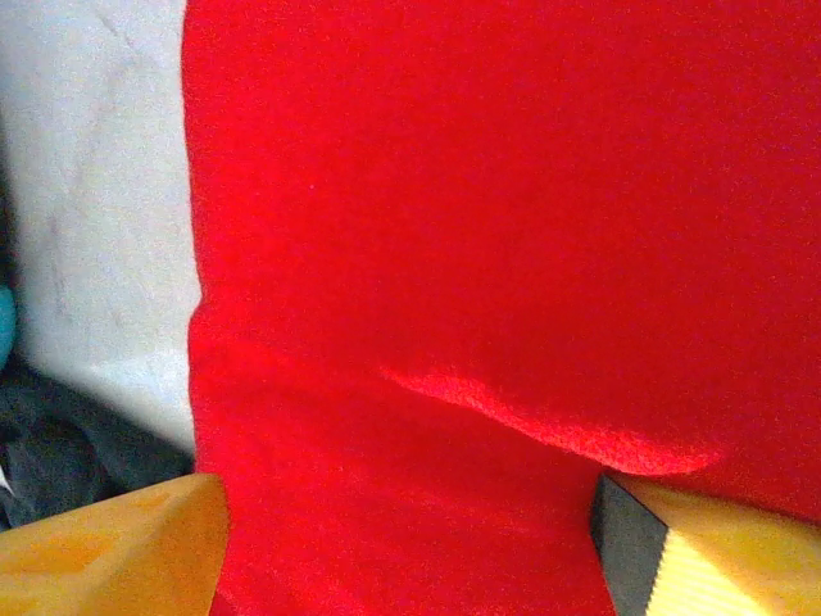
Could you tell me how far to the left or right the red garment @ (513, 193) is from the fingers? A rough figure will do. From here, 2 cm right.
